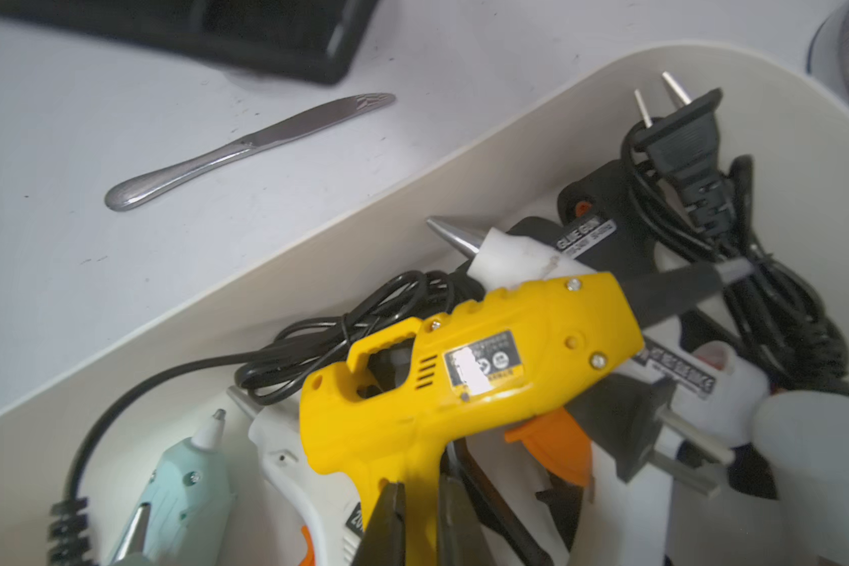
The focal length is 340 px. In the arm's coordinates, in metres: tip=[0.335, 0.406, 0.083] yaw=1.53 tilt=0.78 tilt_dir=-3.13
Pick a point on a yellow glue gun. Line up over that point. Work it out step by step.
Yellow glue gun: at (494, 362)
Spot straight below the gripper: (406, 490)
Gap right in the picture: about 0.023 m
Gap up in the picture: about 0.031 m
Picture right, in the arm's axes = (cos(yaw), sin(yaw)) = (cos(1.53), sin(1.53)) = (0.041, 0.999)
Picture up, in the arm's axes = (-sin(yaw), cos(yaw)) = (-0.999, 0.041)
Move = gap right * picture right + gap up * picture up = 0.023 * (0.041, 0.999) + 0.031 * (-0.999, 0.041) = (-0.030, 0.024) m
Target = tip + move = (0.335, 0.406) + (-0.030, 0.024) = (0.305, 0.430) m
Distance to move = sqrt((-0.030)^2 + 0.024^2) = 0.038 m
Lined up already (within 0.02 m)? 0.038 >= 0.02, so no
